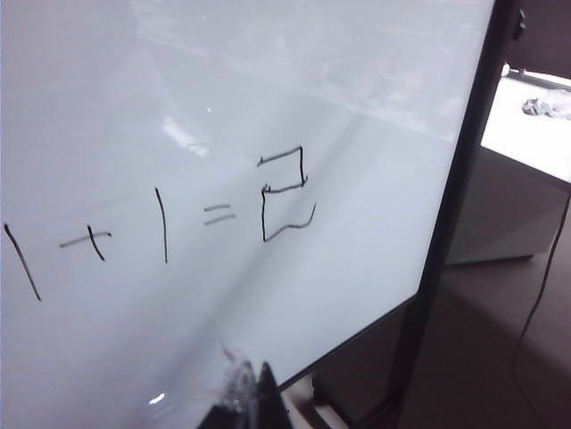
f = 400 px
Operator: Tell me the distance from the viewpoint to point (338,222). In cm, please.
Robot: 47.3 cm
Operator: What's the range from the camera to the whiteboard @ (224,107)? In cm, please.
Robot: 31.3 cm
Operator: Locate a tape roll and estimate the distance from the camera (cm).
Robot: I don't see the tape roll anywhere in the frame.
